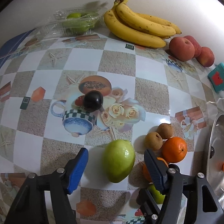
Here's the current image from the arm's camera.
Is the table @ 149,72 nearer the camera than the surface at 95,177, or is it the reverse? The surface at 95,177
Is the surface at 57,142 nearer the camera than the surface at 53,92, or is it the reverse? The surface at 57,142
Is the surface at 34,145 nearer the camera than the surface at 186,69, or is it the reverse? The surface at 34,145
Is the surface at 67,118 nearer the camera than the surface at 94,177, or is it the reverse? The surface at 94,177
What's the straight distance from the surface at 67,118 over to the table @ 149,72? Approximately 6.5 in
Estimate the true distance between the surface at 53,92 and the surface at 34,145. Approximately 3.6 in
